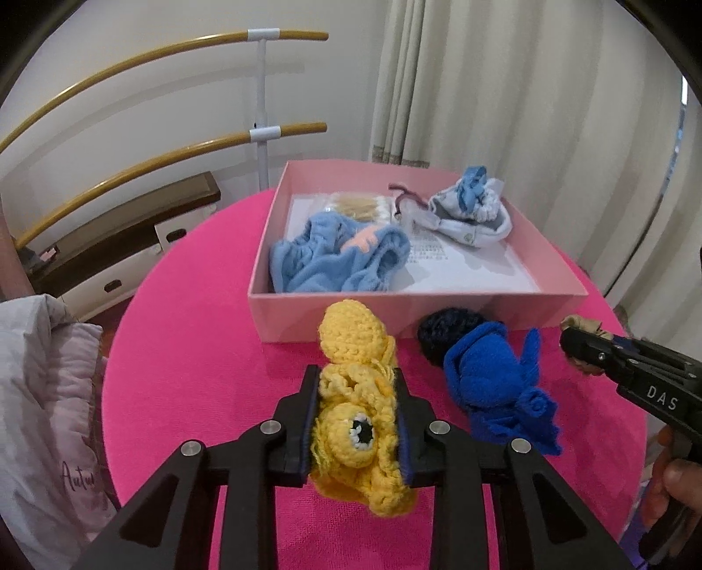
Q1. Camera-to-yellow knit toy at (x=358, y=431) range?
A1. Maybe 8.2 cm.

